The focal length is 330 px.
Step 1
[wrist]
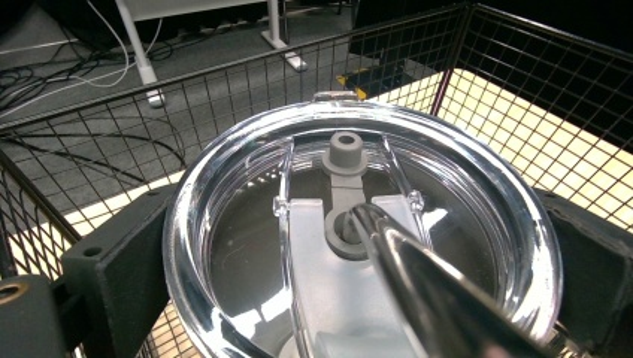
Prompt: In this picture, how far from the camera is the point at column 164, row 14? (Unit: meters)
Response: 1.58

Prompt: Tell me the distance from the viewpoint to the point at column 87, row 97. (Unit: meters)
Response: 1.50

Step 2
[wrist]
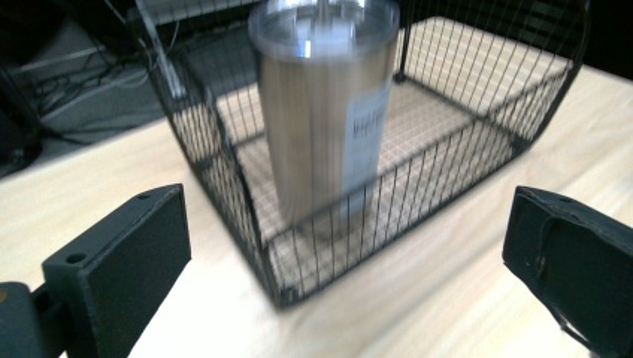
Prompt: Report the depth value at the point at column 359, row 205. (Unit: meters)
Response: 0.27

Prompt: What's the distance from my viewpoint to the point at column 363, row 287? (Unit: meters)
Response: 0.26

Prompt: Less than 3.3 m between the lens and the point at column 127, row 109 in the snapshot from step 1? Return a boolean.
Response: True

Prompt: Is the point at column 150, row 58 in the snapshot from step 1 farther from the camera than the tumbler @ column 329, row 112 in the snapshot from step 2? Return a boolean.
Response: True

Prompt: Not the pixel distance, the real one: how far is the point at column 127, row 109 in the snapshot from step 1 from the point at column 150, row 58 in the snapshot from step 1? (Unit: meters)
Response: 0.46

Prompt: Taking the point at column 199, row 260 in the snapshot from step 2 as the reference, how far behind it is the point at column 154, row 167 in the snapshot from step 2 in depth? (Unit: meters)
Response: 0.08

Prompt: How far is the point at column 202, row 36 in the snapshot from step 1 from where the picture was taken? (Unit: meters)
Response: 1.97

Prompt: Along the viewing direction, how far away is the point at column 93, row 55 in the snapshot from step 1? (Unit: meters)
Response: 1.72

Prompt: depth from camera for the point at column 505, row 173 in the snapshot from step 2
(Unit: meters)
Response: 0.33

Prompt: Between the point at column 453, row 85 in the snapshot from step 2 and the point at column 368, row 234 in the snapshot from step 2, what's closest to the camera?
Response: point at column 368, row 234 in the snapshot from step 2

